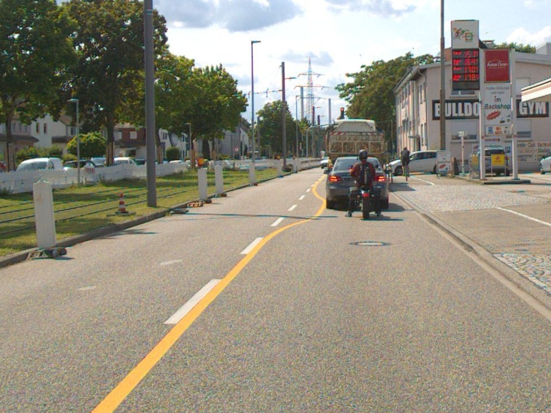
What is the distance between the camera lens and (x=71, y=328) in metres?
8.46

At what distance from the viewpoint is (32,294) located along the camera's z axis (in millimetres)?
10973

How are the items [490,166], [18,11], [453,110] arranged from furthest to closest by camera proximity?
[453,110] > [490,166] > [18,11]

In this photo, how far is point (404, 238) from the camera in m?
17.0

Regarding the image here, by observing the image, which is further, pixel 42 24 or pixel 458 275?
pixel 42 24

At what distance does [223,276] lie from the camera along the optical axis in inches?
461

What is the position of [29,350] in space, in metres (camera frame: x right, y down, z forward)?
(-1.93, 1.07, 7.53)

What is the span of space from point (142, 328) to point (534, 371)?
355 cm

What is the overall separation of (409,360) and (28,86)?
37970mm

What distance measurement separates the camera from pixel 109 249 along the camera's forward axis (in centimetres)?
1654

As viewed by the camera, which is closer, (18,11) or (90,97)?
(18,11)

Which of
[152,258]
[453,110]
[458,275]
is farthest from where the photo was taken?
[453,110]

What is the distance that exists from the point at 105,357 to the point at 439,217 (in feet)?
50.2

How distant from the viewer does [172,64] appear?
76795 mm

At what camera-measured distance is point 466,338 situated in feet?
24.8

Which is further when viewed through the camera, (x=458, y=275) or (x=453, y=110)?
(x=453, y=110)

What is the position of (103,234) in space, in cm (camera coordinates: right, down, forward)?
(-365, 55, 2010)

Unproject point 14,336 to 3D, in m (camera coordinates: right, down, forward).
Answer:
(-2.23, 1.06, 8.22)

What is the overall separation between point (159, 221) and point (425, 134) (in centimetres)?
4834

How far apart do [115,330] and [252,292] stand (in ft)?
7.68

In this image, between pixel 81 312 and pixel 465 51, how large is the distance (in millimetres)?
35895

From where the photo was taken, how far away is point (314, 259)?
1343cm

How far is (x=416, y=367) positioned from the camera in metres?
6.54
